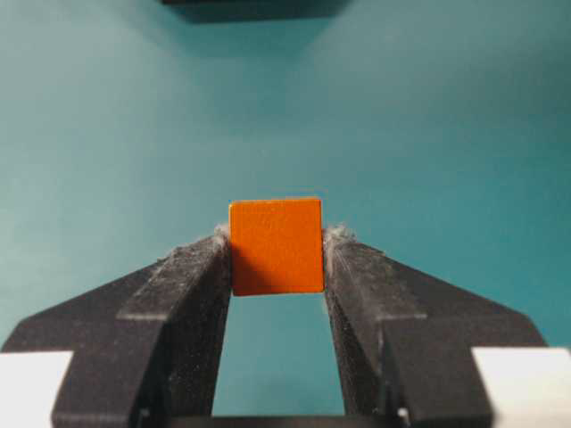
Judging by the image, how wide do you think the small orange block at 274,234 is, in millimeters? 24 millimeters
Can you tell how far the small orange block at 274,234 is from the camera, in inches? 6.0 inches
